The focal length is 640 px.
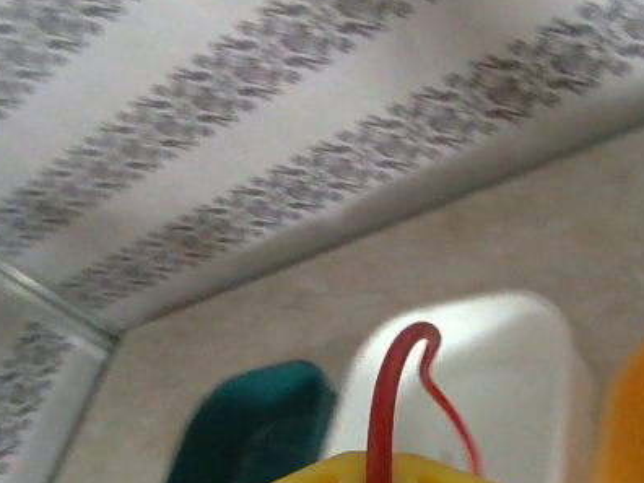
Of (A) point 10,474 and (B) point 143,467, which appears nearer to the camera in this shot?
(B) point 143,467

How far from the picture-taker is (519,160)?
1.892 feet

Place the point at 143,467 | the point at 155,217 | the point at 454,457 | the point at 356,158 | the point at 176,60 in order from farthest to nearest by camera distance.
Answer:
the point at 155,217 → the point at 143,467 → the point at 356,158 → the point at 176,60 → the point at 454,457

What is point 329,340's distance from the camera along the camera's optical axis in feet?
1.957

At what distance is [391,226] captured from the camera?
662 millimetres

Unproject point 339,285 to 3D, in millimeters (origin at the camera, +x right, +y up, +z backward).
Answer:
(18, -44, -642)

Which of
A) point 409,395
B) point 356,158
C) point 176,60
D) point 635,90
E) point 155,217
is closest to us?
point 409,395

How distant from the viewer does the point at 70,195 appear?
29.83 inches

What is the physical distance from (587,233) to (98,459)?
600 millimetres

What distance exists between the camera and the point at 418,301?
1.793ft

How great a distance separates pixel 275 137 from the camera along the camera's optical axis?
624mm

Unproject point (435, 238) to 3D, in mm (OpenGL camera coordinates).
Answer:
(104, 3, -584)

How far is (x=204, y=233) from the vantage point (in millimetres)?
759

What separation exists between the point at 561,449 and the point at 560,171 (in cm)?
28.3

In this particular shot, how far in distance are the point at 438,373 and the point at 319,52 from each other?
0.923 feet

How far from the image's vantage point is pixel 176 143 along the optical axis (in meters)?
0.659

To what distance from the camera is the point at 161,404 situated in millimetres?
735

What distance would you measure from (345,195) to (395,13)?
0.212m

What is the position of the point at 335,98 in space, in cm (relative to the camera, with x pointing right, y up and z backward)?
(1.3, 12.8, -57.3)

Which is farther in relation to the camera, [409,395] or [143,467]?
[143,467]

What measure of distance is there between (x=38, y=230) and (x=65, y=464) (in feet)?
0.955

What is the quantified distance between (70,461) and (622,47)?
753mm

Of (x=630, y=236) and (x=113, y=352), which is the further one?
(x=113, y=352)
